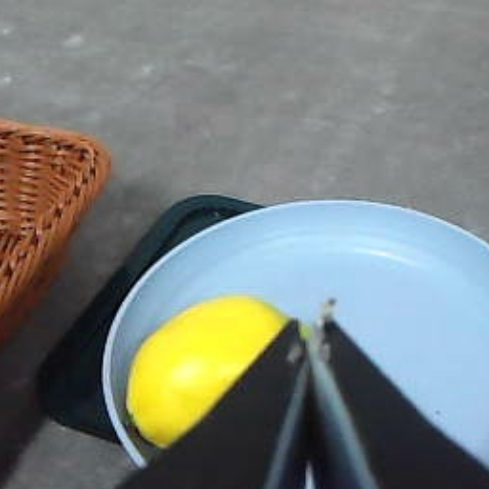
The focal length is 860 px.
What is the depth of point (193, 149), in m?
0.555
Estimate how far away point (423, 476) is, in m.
0.085
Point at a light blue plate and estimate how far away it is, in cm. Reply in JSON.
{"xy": [432, 302], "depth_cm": 42.3}
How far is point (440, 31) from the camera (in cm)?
66.9
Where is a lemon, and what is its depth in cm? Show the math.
Position in the image: (203, 350)
Edge pixels: (134, 418), (254, 298)
Apparent size = sqrt((254 - 134)^2 + (418 - 298)^2) = 170 px
Real size ≈ 6.6 cm
Depth = focal length * real size / apparent size = 860 * 6.6 / 170 = 33.4 cm
